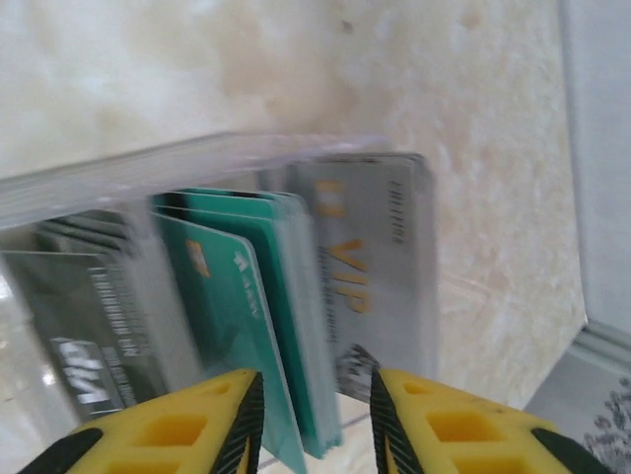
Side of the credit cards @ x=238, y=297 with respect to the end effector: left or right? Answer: left
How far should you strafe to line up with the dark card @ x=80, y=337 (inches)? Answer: 2.5 left
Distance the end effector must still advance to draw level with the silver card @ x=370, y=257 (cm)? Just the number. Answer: 3.4
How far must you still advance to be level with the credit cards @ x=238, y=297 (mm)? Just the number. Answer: 15
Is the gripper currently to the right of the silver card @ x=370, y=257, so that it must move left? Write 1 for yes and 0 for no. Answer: 0
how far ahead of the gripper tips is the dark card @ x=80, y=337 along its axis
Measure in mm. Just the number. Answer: 14
